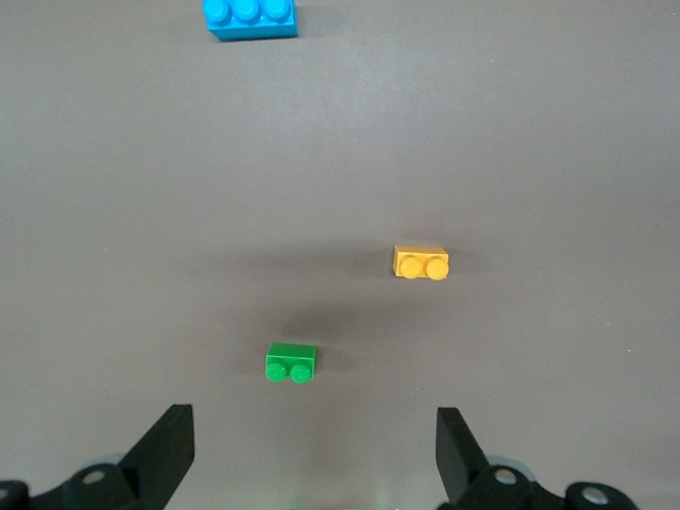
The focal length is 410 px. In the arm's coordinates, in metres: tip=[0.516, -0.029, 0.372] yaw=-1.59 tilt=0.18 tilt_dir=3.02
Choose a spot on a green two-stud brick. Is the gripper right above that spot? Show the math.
Green two-stud brick: at (289, 364)
Going straight down, the gripper lands at: (340, 229)
Gap right in the image: about -0.069 m
Gap up in the image: about -0.167 m
Image right, in the arm's axes = (cos(yaw), sin(yaw)) = (cos(-1.59), sin(-1.59)) = (-0.019, -1.000)
Image up, in the arm's axes = (-sin(yaw), cos(yaw)) = (1.000, -0.019)
Move = gap right * image right + gap up * image up = -0.069 * (-0.019, -1.000) + (-0.167) * (1.000, -0.019) = (-0.166, 0.072) m
Goal = tip + move = (0.516, -0.029) + (-0.166, 0.072) = (0.350, 0.043) m
Distance to move = sqrt((-0.166)^2 + 0.072^2) = 0.181 m
Lined up (within 0.02 m)? 0.181 >= 0.02, so no
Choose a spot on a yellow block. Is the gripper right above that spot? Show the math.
Yellow block: at (422, 262)
Going straight down, the gripper lands at: (340, 229)
Gap right in the image: about 0.098 m
Gap up in the image: about -0.033 m
Image right, in the arm's axes = (cos(yaw), sin(yaw)) = (cos(-1.59), sin(-1.59)) = (-0.019, -1.000)
Image up, in the arm's axes = (-sin(yaw), cos(yaw)) = (1.000, -0.019)
Move = gap right * image right + gap up * image up = 0.098 * (-0.019, -1.000) + (-0.033) * (1.000, -0.019) = (-0.035, -0.097) m
Goal = tip + move = (0.516, -0.029) + (-0.035, -0.097) = (0.481, -0.126) m
Distance to move = sqrt((-0.035)^2 + (-0.097)^2) = 0.103 m
Lined up (within 0.02 m)? 0.103 >= 0.02, so no
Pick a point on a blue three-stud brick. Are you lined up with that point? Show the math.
Blue three-stud brick: at (250, 16)
Going straight down, the gripper lands at: (340, 229)
Gap right in the image: about -0.089 m
Gap up in the image: about 0.236 m
Image right, in the arm's axes = (cos(yaw), sin(yaw)) = (cos(-1.59), sin(-1.59)) = (-0.019, -1.000)
Image up, in the arm's axes = (-sin(yaw), cos(yaw)) = (1.000, -0.019)
Move = gap right * image right + gap up * image up = -0.089 * (-0.019, -1.000) + 0.236 * (1.000, -0.019) = (0.238, 0.085) m
Goal = tip + move = (0.516, -0.029) + (0.238, 0.085) = (0.754, 0.056) m
Distance to move = sqrt(0.238^2 + 0.085^2) = 0.253 m
Lined up (within 0.02 m)? 0.253 >= 0.02, so no
